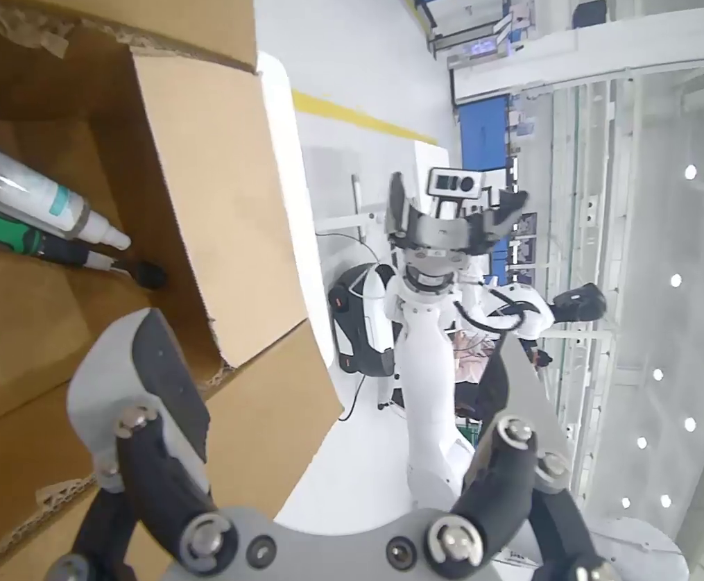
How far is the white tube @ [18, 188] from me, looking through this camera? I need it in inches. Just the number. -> 9
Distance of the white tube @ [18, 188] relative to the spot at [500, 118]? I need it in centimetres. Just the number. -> 857
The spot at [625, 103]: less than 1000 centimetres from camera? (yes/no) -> yes
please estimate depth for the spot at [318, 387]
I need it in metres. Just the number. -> 0.37
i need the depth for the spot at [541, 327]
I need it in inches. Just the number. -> 67
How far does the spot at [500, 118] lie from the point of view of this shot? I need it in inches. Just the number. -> 287
